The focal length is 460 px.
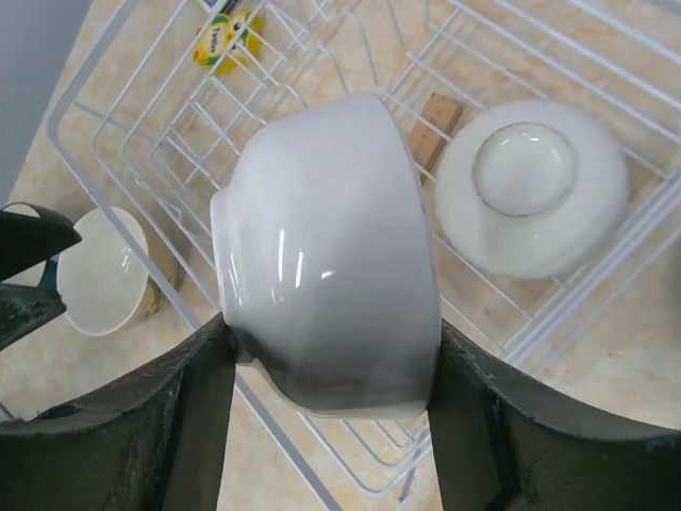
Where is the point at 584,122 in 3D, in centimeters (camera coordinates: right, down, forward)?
(13.1, -7.1, 24.4)

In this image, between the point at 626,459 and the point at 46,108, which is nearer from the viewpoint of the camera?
the point at 626,459

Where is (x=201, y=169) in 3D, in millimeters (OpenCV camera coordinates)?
(-137, -85, 457)

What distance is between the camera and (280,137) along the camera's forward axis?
12.6 centimetres

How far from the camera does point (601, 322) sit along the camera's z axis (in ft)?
1.003

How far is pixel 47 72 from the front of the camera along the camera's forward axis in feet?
1.986

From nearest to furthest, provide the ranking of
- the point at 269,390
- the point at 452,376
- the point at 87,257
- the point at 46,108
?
the point at 452,376 < the point at 269,390 < the point at 87,257 < the point at 46,108

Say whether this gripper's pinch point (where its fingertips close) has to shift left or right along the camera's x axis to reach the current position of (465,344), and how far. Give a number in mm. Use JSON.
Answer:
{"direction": "right", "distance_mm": 33}

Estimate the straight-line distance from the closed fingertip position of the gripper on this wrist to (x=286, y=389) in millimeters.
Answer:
32

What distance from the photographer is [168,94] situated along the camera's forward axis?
0.494 metres

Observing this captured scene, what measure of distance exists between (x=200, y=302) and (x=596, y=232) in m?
0.341

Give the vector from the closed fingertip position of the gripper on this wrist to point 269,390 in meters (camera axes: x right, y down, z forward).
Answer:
(-0.059, 0.095, 0.251)

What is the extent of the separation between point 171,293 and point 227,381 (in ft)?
0.706

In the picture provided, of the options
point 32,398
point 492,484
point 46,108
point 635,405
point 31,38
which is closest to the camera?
point 492,484

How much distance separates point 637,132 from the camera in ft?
1.017

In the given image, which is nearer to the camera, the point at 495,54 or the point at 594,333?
the point at 594,333

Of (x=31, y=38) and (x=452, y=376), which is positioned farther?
(x=31, y=38)

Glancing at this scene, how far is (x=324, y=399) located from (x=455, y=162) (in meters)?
0.205

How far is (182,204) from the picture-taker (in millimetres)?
466

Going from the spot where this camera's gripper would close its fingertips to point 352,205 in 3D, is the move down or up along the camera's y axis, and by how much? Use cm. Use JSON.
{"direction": "up", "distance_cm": 3.3}

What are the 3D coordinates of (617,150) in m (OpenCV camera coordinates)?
(0.148, -0.056, 0.242)

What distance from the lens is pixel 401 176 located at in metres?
0.112

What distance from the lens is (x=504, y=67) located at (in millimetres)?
352

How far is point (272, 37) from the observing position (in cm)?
44.6

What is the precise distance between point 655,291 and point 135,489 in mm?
329

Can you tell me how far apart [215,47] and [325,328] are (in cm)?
42.3

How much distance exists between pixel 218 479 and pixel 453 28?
0.375 metres
